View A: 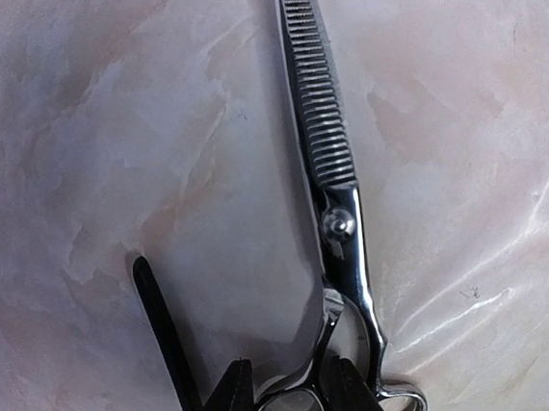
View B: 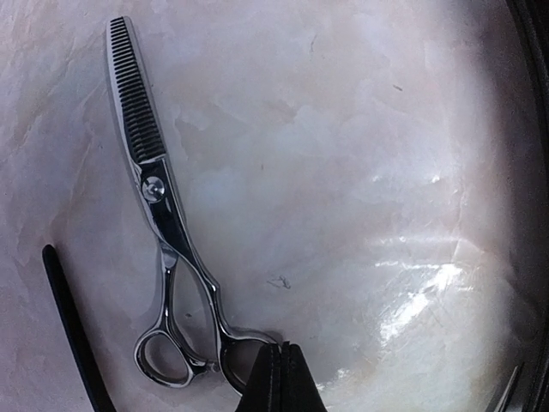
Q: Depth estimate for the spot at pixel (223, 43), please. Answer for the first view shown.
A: about 8.3 centimetres
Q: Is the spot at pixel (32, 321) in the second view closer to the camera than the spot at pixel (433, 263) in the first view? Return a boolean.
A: false
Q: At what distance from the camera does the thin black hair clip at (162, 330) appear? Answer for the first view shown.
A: about 9.3 centimetres
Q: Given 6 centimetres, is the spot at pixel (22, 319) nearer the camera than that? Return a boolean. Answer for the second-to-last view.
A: false
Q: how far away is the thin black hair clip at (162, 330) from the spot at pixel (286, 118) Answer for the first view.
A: about 7.0 centimetres
